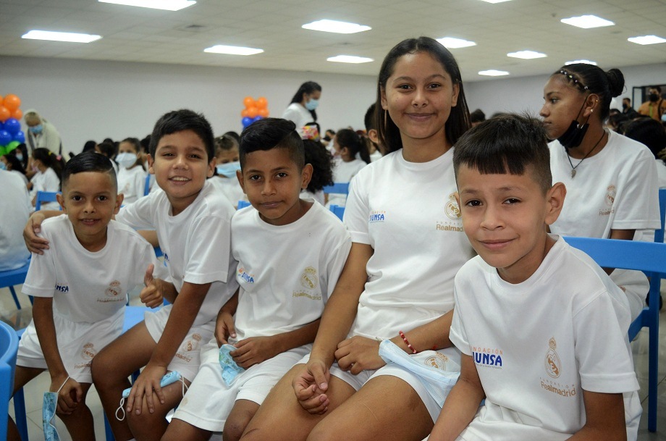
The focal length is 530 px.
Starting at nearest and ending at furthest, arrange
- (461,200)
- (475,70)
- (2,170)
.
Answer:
(461,200), (2,170), (475,70)

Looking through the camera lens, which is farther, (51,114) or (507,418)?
(51,114)

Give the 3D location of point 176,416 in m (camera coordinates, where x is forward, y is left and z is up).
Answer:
(1.34, 0.40, -0.50)

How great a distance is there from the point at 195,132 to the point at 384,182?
2.13 ft

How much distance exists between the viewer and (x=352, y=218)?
5.08 feet

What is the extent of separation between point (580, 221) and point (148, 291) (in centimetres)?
148

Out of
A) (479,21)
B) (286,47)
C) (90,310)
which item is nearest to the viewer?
(90,310)

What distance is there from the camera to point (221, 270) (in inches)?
62.2

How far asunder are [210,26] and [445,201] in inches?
309

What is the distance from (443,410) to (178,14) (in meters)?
7.43

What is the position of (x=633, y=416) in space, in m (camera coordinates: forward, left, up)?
(1.01, -0.58, -0.38)

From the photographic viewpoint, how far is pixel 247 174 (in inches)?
60.8

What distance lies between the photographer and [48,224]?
174 centimetres

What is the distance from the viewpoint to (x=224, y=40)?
9.45 metres

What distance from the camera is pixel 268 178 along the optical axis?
1.51 meters

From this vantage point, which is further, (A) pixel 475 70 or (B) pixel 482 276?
(A) pixel 475 70

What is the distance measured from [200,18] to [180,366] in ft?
23.5

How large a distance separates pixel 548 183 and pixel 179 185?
1092 millimetres

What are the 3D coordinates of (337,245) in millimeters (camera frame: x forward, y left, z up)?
(1528, -14, -73)

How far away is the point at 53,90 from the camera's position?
10.4 metres

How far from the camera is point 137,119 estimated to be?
11586 mm

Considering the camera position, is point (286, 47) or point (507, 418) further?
point (286, 47)

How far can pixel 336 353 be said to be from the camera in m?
1.33
